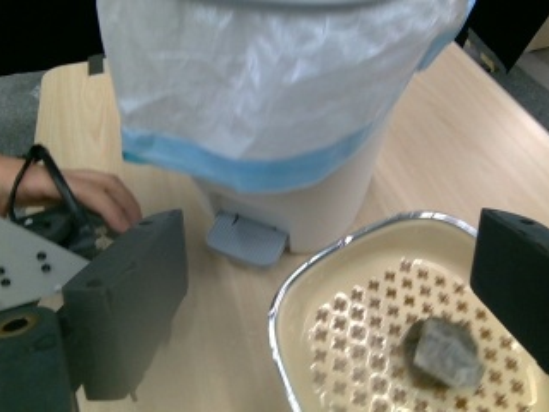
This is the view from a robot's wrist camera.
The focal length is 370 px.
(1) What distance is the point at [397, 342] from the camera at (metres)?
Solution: 0.20 metres
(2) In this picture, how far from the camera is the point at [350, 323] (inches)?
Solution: 8 inches
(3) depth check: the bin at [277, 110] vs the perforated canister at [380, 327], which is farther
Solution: the perforated canister
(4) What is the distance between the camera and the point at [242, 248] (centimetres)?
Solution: 33 centimetres
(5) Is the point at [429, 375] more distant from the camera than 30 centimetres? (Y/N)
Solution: N
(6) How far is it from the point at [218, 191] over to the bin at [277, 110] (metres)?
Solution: 0.16 metres
